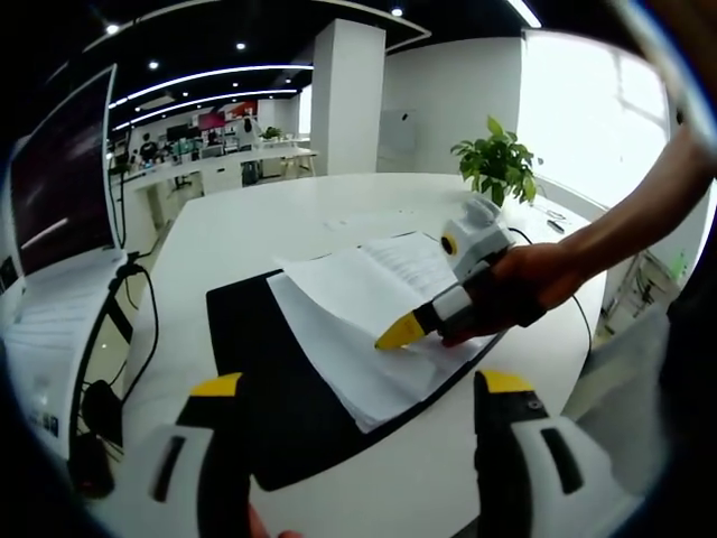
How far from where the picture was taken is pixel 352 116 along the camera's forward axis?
2.477 metres

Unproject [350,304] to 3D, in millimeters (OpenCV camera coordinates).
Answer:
(-16, 51, 337)

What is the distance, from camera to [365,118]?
257.3cm

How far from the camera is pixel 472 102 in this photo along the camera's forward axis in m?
2.034

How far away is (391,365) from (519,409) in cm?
20.0

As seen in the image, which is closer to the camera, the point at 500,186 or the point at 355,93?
the point at 500,186

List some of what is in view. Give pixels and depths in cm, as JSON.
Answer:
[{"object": "leafy green plant", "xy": [499, 163], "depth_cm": 74.9}]

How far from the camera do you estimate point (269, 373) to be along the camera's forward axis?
9.15 inches

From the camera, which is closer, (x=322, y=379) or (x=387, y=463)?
(x=387, y=463)

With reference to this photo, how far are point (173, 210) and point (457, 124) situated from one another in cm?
426.9

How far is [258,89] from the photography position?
15.848ft

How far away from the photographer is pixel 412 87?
2.581 meters

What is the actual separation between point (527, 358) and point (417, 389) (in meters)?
0.176

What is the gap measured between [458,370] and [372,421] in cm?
12.1

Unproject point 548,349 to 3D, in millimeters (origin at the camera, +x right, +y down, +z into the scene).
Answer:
(290, 124, 264)

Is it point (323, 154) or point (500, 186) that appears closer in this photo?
point (500, 186)

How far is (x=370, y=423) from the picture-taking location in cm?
19.4

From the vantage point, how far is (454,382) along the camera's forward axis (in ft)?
0.766
